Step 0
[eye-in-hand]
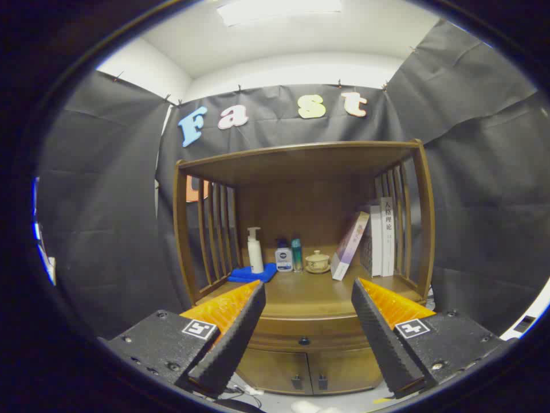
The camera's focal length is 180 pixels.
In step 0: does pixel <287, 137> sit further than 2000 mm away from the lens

no

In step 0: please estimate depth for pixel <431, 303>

roughly 628 mm

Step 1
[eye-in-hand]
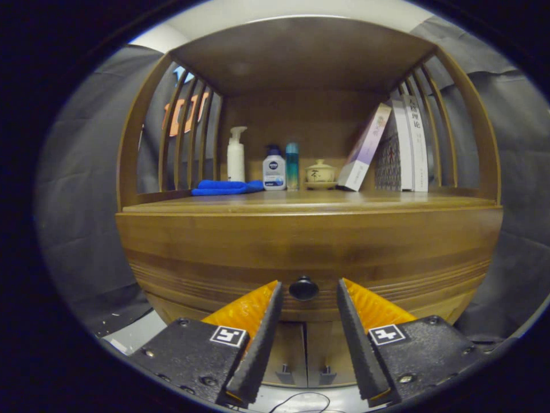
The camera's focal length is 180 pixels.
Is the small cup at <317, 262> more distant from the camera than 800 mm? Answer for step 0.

no

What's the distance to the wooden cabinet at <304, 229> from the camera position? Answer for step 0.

roughly 668 mm

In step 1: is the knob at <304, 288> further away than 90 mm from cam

yes

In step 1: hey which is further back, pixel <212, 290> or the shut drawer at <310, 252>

pixel <212, 290>

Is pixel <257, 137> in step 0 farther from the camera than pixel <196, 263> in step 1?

yes

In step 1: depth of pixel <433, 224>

roughly 128 mm

